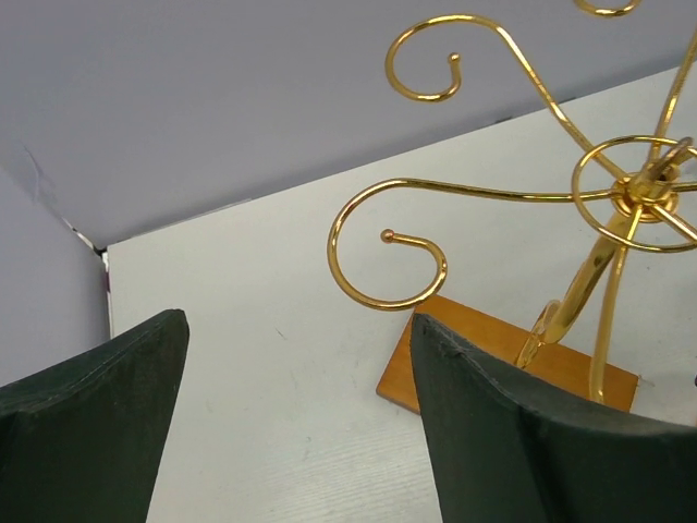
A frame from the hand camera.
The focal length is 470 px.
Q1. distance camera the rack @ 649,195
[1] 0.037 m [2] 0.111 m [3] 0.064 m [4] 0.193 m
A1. [4] 0.193 m

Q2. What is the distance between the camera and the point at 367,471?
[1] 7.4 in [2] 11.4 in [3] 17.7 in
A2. [3] 17.7 in

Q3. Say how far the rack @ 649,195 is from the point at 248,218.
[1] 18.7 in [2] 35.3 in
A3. [1] 18.7 in

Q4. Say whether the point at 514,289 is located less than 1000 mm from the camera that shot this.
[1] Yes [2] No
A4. [1] Yes

